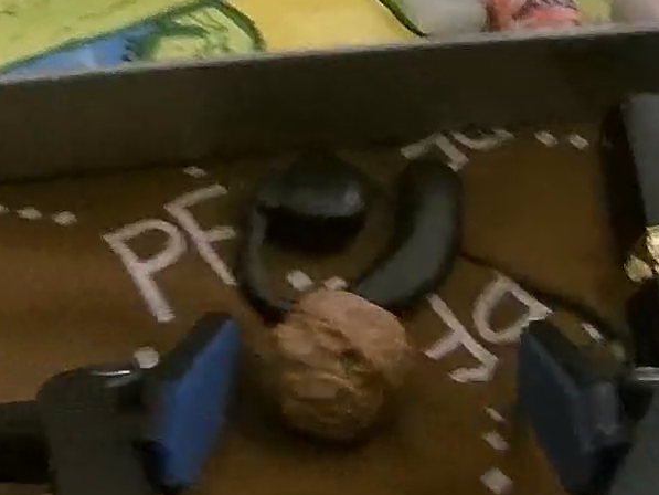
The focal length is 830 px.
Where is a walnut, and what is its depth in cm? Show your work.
Location: (329, 364)
Edges: (277, 409), (398, 318)
Size in the image = sqrt((398 - 277)^2 + (409 - 318)^2) = 151 px
Actual size: about 2.8 cm
Distance from the camera = focal length * actual size / size in the image = 830 * 2.8 / 151 = 15.4 cm
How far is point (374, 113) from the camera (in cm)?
20.0
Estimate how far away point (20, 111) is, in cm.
16.7
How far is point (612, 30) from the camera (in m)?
0.204
